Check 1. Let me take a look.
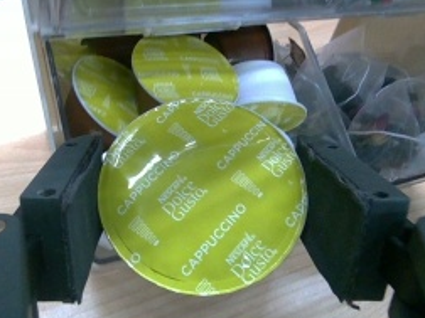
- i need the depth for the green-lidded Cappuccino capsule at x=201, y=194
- around 0.083 meters
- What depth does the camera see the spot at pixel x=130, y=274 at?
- around 0.204 meters
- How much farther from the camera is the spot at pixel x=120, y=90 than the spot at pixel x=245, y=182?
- around 0.096 meters
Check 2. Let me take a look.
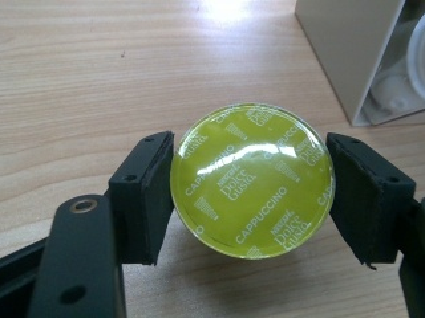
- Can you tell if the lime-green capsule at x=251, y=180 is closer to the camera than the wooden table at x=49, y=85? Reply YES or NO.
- YES
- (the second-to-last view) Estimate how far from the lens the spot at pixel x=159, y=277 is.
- around 0.077 meters
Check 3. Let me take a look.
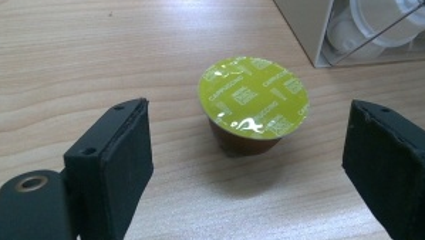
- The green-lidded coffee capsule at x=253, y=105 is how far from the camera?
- around 0.141 meters
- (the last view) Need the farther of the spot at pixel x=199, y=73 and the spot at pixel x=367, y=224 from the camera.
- the spot at pixel x=199, y=73
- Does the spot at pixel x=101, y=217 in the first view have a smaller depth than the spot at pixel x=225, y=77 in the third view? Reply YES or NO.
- YES
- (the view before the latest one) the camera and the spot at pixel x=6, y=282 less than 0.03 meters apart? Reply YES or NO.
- NO
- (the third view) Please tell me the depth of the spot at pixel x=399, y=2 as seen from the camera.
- around 0.155 meters
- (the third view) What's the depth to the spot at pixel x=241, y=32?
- around 0.236 meters
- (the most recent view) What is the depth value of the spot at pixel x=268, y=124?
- around 0.135 meters
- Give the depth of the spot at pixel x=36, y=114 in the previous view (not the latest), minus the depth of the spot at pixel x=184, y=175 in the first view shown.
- 0.086 meters
